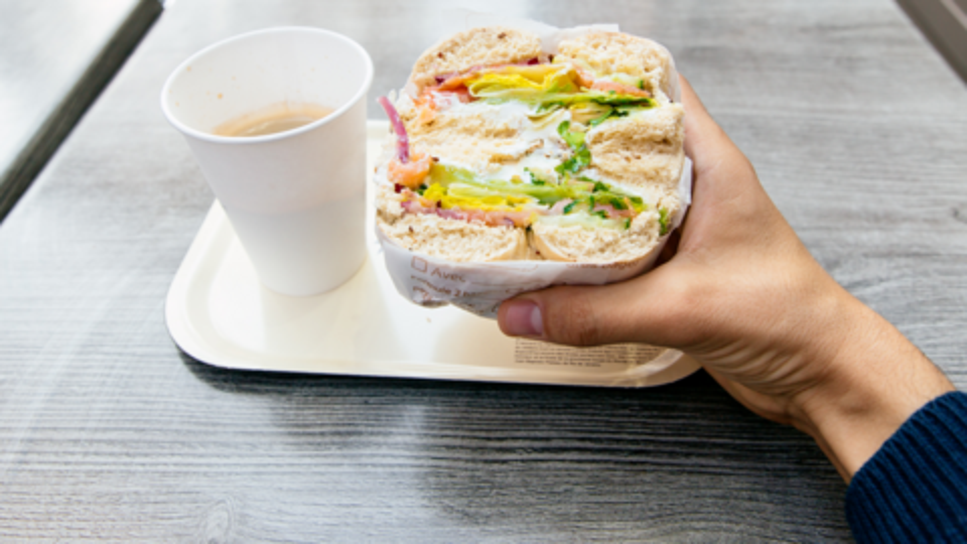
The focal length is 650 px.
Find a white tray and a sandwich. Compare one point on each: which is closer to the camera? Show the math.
White tray: pixel (371, 327), depth ≈ 28.6 cm
Sandwich: pixel (532, 148), depth ≈ 25.7 cm
Depths: 25.7 < 28.6
Closer: sandwich
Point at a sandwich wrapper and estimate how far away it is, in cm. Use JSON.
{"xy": [514, 275], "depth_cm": 22.9}
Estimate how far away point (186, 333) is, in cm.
28.2
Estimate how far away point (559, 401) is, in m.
0.27
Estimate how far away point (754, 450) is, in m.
0.26
